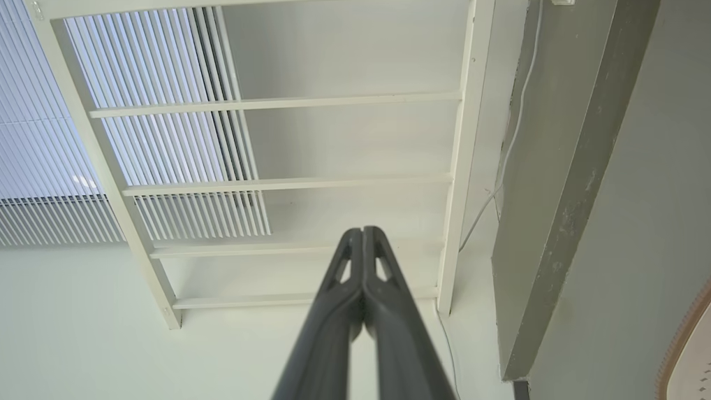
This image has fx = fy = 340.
1. Find which of the spot at x=562, y=326 and the spot at x=163, y=359 lies farther from the camera.
The spot at x=163, y=359.
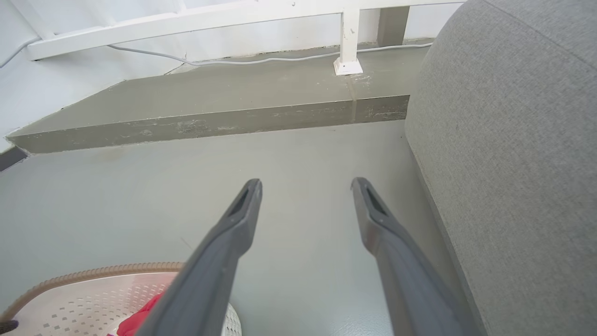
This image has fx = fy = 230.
2. Find which of the spot at x=92, y=53 and the grey sofa at x=513, y=139 lies farther from the camera.
The spot at x=92, y=53.
